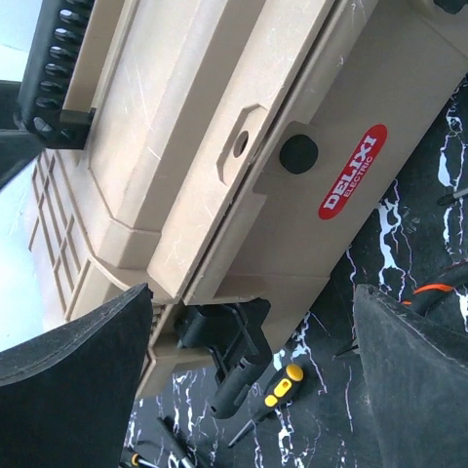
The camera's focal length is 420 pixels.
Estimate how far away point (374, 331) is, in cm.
12.0
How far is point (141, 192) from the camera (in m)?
0.23
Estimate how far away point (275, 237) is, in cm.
30.3
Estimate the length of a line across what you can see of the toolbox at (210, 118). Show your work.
Actual size ≈ 24.3 cm
Endpoints: (86, 33), (362, 223)
Apparent size = √((362 − 86)² + (223 − 33)²) = 335 px
